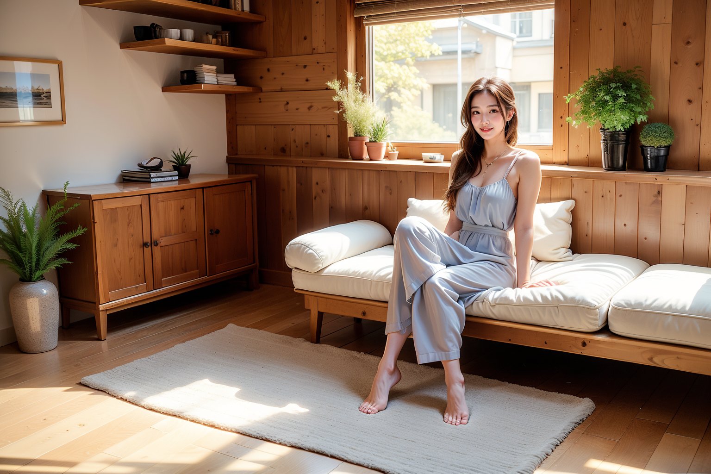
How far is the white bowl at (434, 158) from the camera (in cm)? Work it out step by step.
Edges: (421, 157), (443, 158)
Actual size ~ 13.1 cm
Size in pixels = sqrt((443 - 421)**2 + (158 - 157)**2) = 22 px
Focal length ~ 660 px
Depth = focal length * actual size / size in pixels = 660 * 13.1 / 22 = 393.0 cm
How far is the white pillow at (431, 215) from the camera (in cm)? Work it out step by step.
Edges: (407, 200), (449, 218)
Actual size ~ 24.9 cm
Size in pixels = sqrt((449 - 407)**2 + (218 - 200)**2) = 46 px
Depth = focal length * actual size / size in pixels = 660 * 24.9 / 46 = 357.3 cm
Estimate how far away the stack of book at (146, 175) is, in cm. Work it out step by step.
Edges: (121, 176), (178, 176)
Actual size ~ 34.2 cm
Size in pixels = 178 - 121 = 57 px
Depth = focal length * actual size / size in pixels = 660 * 34.2 / 57 = 396.0 cm
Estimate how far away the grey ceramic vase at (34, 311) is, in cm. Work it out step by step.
Edges: (34, 281), (34, 353)
Actual size ~ 36.5 cm
Size in pixels = 353 - 281 = 72 px
Depth = focal length * actual size / size in pixels = 660 * 36.5 / 72 = 334.6 cm
